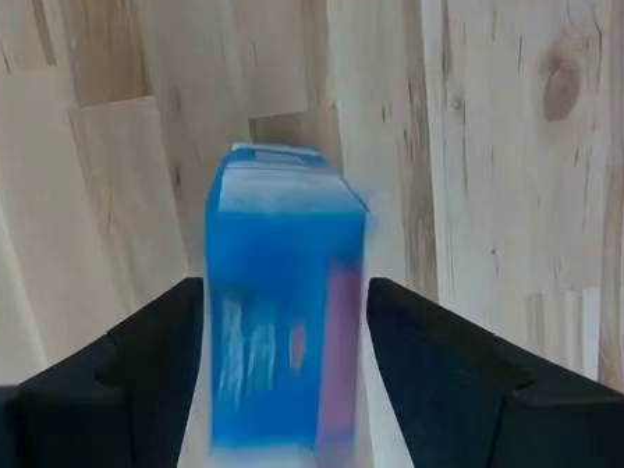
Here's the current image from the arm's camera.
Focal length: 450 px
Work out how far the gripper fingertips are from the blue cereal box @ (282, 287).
5 mm
